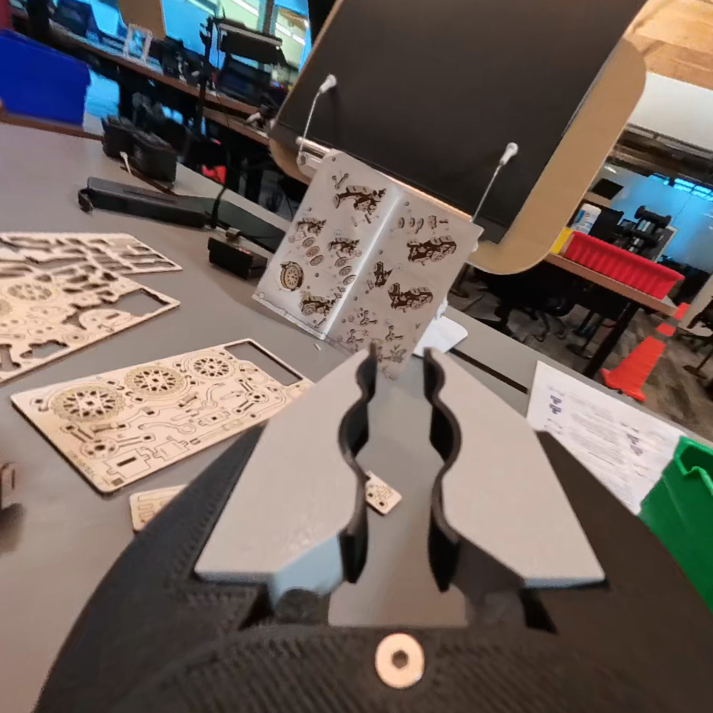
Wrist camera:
<question>Depth estimate for the spot at [169, 414], please. Answer in a sentence.</question>
<answer>Its depth is about 26.3 centimetres.</answer>
<question>Please estimate how far the spot at [562, 31] lies from the spot at [169, 414]. Answer in a sentence.</question>
<answer>I'd say 47.4 centimetres.</answer>
<question>I'd like to know how much farther the spot at [640, 280] is than the spot at [332, 186] from where the camera is. Tell me briefly.</question>
<answer>102.0 centimetres, approximately.</answer>
<question>In this image, is the spot at [365, 519] over 5 centimetres away from the camera? (Y/N)</question>
<answer>Y</answer>
<question>depth of the spot at [201, 507]
Tell me briefly.</question>
<answer>Looks like 7.6 centimetres.</answer>
<question>The spot at [562, 31] vs the spot at [338, 382], which is nearer the lens? Answer in a sentence.</question>
<answer>That would be the spot at [338, 382].</answer>
<question>Compute the norm of the vector from the spot at [640, 280] to the spot at [338, 382]. Tell me briefly.</question>
<answer>Best guess: 172.6 centimetres.</answer>
